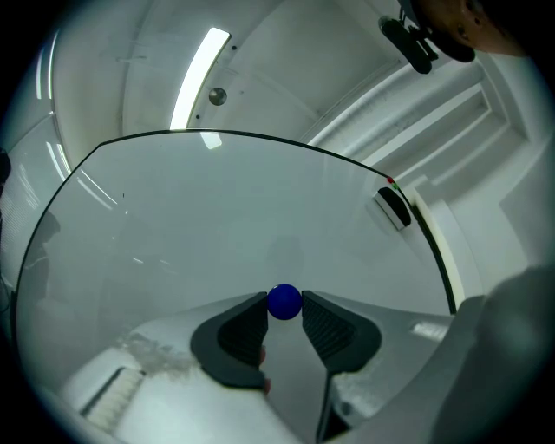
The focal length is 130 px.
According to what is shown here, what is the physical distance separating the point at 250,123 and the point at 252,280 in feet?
6.44

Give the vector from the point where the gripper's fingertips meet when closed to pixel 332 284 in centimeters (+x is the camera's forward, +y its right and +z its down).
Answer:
(3.9, 5.8, 2.2)

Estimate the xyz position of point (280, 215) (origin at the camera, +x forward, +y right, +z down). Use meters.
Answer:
(0.186, 0.001, -0.011)

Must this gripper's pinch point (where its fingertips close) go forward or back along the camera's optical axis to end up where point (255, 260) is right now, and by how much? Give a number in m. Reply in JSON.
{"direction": "forward", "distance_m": 0.033}

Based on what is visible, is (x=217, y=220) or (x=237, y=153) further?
(x=237, y=153)

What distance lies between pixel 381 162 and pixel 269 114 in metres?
1.45

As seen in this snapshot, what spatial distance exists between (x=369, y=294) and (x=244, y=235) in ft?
0.63

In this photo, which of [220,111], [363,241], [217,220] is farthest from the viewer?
[220,111]

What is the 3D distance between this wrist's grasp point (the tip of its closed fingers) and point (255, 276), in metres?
0.04

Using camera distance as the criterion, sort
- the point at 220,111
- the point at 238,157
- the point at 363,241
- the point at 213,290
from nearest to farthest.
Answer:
1. the point at 213,290
2. the point at 363,241
3. the point at 238,157
4. the point at 220,111

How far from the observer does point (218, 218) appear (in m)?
0.16

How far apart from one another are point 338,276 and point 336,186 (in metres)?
0.19

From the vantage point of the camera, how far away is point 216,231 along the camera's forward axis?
15.0 centimetres

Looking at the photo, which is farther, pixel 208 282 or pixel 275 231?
pixel 275 231

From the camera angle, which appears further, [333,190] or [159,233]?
[333,190]

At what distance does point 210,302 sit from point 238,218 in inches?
4.03

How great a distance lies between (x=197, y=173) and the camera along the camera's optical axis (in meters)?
0.19

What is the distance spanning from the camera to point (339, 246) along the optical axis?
0.18 meters

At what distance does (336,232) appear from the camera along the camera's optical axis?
0.20m

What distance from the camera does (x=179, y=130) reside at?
0.869ft

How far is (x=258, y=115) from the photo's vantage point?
139.2cm

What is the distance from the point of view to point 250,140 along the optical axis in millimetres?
288

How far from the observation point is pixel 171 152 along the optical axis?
0.688 feet

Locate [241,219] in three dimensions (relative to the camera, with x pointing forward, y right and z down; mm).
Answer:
(167, -50, -5)

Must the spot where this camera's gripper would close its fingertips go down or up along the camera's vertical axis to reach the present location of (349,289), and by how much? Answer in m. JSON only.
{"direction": "down", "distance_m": 0.033}

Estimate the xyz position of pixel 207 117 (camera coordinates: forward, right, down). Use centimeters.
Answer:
(136.5, -98.2, -145.2)

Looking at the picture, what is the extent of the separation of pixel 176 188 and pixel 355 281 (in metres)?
0.30
